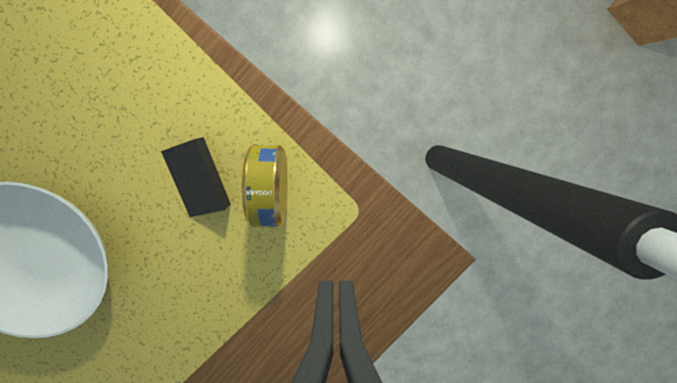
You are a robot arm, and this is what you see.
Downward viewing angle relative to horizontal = 77°
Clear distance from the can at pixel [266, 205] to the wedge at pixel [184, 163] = 0.031 metres
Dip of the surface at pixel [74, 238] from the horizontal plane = 1°
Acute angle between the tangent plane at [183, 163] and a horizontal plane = 29°
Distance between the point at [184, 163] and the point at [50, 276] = 0.218 metres
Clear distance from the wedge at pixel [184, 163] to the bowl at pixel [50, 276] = 0.089 metres
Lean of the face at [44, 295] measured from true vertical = 61°
